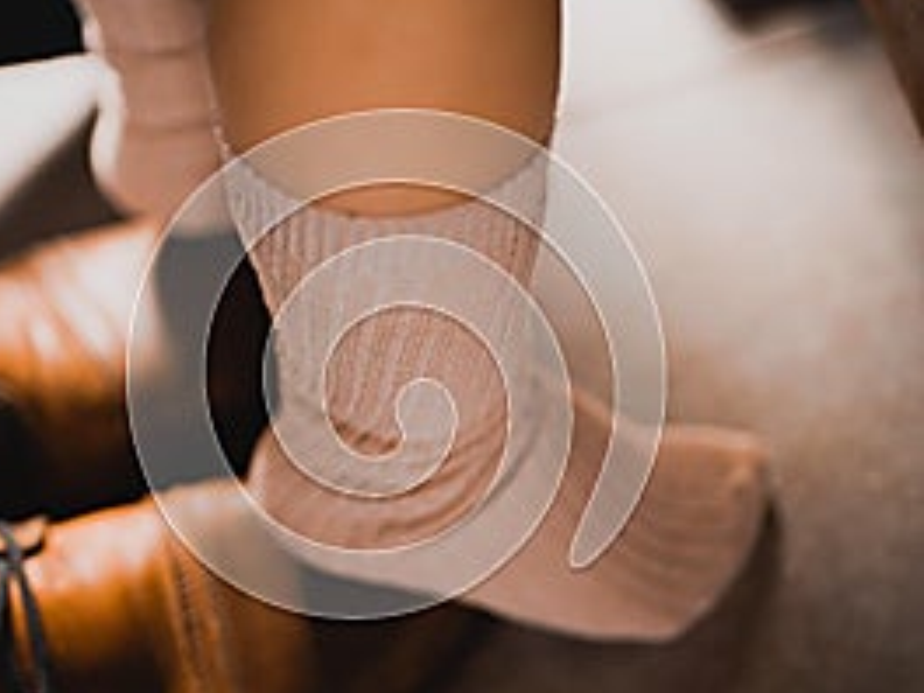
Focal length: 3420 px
[INFO] distance camera to the white ribbed sock near (470, 428): 705 mm
